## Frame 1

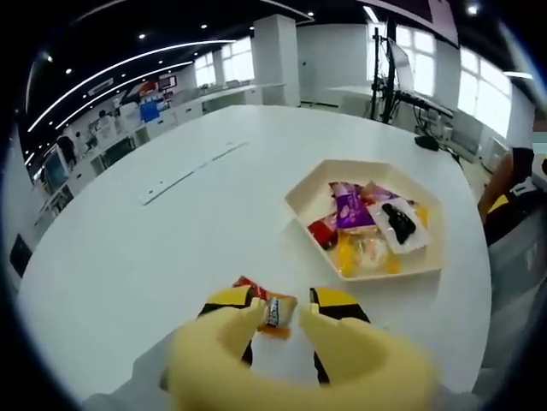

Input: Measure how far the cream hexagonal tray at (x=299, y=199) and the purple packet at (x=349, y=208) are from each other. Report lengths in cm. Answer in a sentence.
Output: The cream hexagonal tray at (x=299, y=199) and the purple packet at (x=349, y=208) are 6.3 cm apart.
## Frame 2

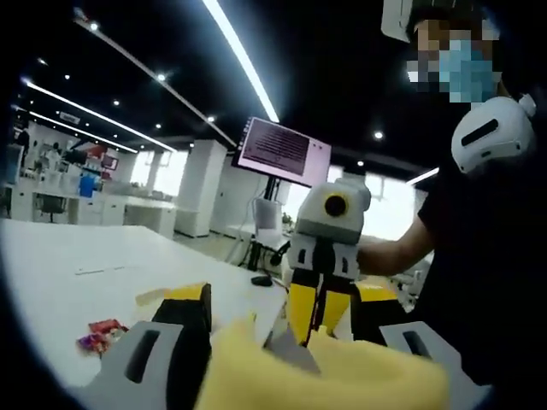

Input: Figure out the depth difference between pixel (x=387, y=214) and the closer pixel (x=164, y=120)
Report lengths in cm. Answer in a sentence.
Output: How much farther pixel (x=387, y=214) is than pixel (x=164, y=120) from the camera: 79.9 cm.
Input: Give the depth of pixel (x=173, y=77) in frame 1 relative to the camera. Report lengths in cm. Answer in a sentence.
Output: The estimated depth of pixel (x=173, y=77) in frame 1 from the camera is 317.7 cm.
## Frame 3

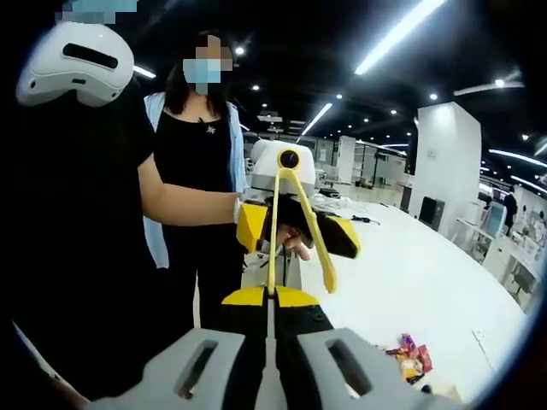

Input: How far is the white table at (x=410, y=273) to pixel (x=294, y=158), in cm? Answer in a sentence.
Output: Taking depth into account, the white table at (x=410, y=273) and pixel (x=294, y=158) are 70.5 cm apart.
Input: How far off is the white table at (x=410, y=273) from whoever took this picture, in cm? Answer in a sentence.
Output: The z-distance from the camera to the white table at (x=410, y=273) is 52.5 cm.
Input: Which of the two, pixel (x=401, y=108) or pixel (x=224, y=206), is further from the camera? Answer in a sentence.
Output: Of pixel (x=401, y=108) and pixel (x=224, y=206), the one sitting further away is pixel (x=401, y=108).
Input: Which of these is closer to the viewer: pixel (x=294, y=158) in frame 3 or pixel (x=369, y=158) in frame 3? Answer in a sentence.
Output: Pixel (x=294, y=158) in frame 3 and pixel (x=369, y=158) in frame 3 differ in depth, and the closer of them is pixel (x=294, y=158) in frame 3.
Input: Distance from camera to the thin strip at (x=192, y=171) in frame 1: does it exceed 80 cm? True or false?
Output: False.
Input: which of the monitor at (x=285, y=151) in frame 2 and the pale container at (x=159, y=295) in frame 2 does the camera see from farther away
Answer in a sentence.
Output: In terms of distance to the camera, between the monitor at (x=285, y=151) in frame 2 and the pale container at (x=159, y=295) in frame 2 the larger belongs to the monitor.
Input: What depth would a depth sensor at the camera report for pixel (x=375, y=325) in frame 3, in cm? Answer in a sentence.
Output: In camera coordinates, pixel (x=375, y=325) in frame 3 has a depth of 33.2 cm.
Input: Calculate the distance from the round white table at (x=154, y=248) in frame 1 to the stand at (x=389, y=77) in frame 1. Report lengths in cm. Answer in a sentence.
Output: Measured in 3D, the distance from the round white table at (x=154, y=248) in frame 1 to the stand at (x=389, y=77) in frame 1 is 101.5 cm.
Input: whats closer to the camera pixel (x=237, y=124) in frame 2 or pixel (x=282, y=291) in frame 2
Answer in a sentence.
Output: Of pixel (x=237, y=124) in frame 2 and pixel (x=282, y=291) in frame 2, the shallower in depth is pixel (x=282, y=291) in frame 2.
